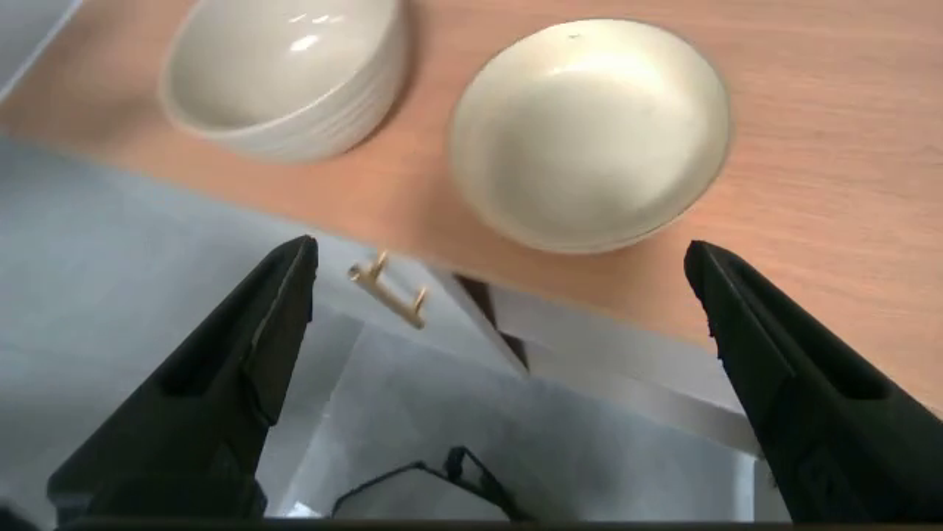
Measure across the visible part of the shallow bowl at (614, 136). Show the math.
Actual size: about 15.2 cm
Edge pixels: (450, 136), (730, 136)
Size in the image = 730 - 450 = 280 px
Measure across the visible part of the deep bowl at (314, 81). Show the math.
Actual size: about 14.6 cm
Edge pixels: (161, 81), (404, 81)
Size in the image = 404 - 161 = 243 px
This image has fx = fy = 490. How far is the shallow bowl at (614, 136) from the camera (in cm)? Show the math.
Depth = focal length * actual size / size in the image = 490 * 15.2 / 280 = 26.6 cm
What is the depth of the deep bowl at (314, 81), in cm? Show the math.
Depth = focal length * actual size / size in the image = 490 * 14.6 / 243 = 29.4 cm
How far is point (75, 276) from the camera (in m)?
0.531
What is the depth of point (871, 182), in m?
0.239
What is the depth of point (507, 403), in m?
0.975
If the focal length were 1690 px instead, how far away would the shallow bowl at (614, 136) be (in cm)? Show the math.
Depth = focal length * actual size / size in the image = 1690 * 15.2 / 280 = 91.7 cm
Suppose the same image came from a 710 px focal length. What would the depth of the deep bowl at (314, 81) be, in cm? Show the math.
Depth = focal length * actual size / size in the image = 710 * 14.6 / 243 = 42.7 cm
